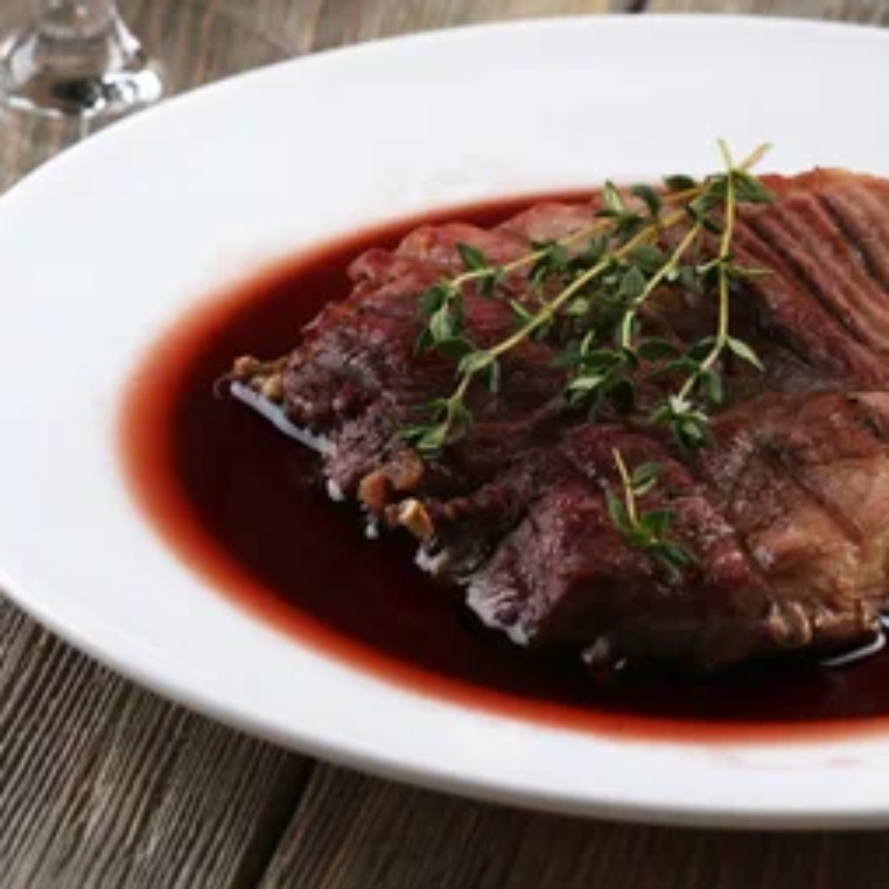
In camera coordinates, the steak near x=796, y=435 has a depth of 75.3 cm.
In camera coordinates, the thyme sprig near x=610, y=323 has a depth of 77.5 cm.
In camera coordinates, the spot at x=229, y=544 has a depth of 75.8 cm.
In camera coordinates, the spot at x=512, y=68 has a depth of 89.5 cm.
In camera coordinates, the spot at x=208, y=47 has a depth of 100.6 cm.
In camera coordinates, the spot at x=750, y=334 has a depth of 78.0 cm.
